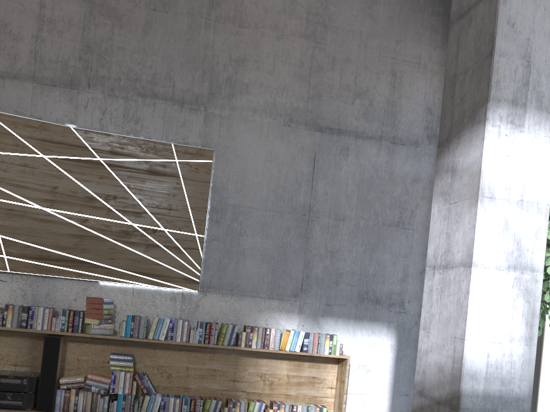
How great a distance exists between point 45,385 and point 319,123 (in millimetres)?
3949

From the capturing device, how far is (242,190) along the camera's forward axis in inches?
239

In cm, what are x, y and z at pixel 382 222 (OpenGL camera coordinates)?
(122, -19, -636)

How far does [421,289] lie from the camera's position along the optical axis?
6357 millimetres

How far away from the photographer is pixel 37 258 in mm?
5438

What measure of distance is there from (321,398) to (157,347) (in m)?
1.88

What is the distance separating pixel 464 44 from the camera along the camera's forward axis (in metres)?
3.27

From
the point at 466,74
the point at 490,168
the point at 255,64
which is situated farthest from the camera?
the point at 255,64

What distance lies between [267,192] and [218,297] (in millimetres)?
1256

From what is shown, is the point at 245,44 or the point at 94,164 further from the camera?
the point at 245,44

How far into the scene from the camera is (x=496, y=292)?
279 cm

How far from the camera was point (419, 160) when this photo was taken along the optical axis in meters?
6.56

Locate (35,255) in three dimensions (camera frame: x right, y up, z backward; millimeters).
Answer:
(-2359, -491, -5430)

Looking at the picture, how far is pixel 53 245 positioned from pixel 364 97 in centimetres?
373

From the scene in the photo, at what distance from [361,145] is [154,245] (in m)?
2.56

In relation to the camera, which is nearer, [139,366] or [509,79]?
[509,79]

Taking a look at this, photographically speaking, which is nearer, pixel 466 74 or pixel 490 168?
pixel 490 168

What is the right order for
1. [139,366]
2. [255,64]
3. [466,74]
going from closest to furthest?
[466,74]
[139,366]
[255,64]

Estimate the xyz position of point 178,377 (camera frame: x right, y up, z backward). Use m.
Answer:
(-1.01, -1.79, -5.63)

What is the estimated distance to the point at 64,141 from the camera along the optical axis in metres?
5.66

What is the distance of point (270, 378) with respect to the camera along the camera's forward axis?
584cm

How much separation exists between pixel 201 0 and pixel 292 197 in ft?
7.52

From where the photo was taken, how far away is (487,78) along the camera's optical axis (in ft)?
9.72
